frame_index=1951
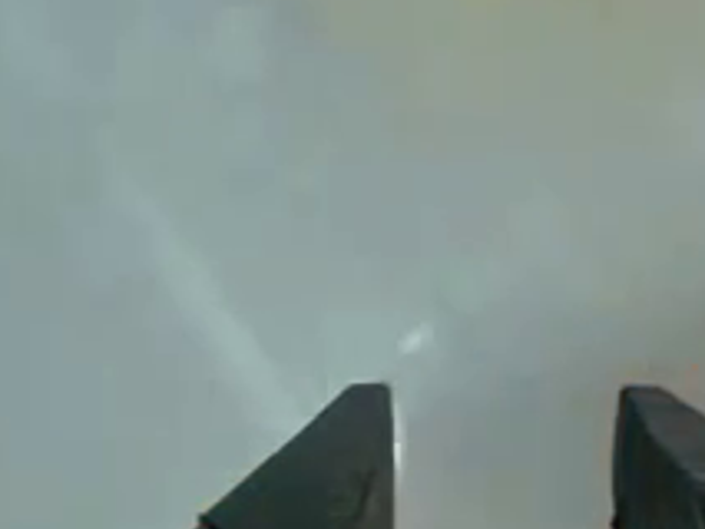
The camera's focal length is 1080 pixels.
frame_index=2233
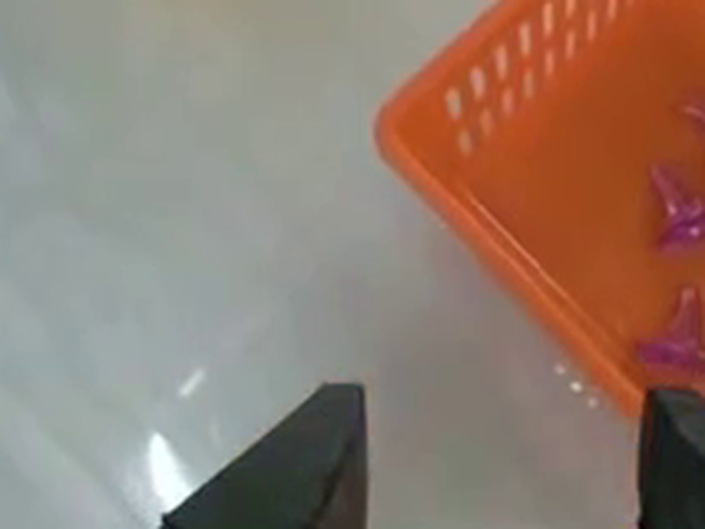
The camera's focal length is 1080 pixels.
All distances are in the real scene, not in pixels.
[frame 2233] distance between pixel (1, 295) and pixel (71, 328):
2 centimetres
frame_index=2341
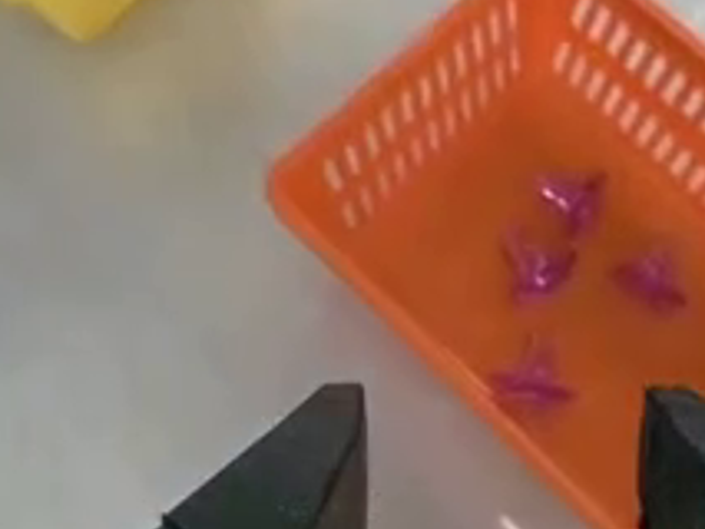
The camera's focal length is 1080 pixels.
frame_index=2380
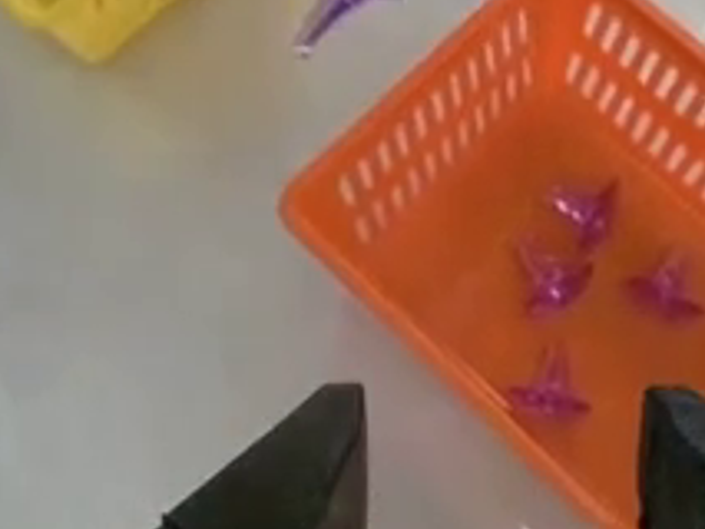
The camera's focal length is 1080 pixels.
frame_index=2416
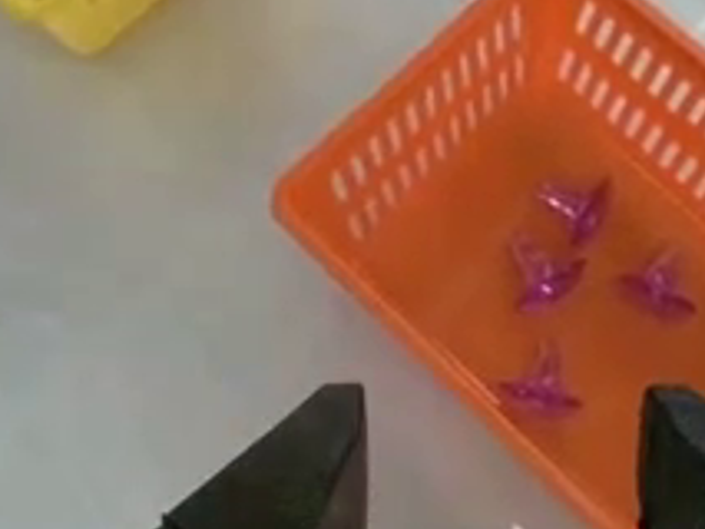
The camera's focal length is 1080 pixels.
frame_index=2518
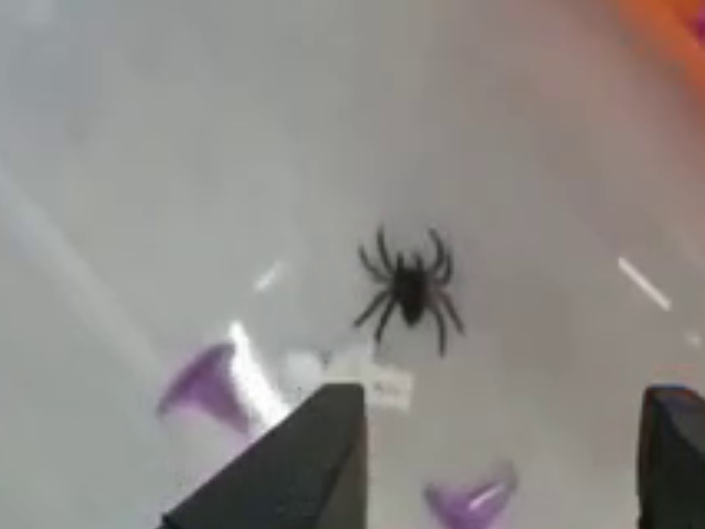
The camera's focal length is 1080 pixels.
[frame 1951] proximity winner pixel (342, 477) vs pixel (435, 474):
Pixel (342, 477)
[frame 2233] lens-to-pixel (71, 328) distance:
28 centimetres
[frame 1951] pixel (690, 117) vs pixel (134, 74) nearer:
Pixel (690, 117)
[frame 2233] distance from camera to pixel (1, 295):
28 centimetres
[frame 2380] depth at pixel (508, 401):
31 centimetres
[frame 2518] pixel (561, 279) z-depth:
28 centimetres
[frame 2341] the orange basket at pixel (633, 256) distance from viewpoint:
32 centimetres
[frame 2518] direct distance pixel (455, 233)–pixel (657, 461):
18 centimetres
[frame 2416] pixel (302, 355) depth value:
32 centimetres
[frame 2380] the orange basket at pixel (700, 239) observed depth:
32 centimetres
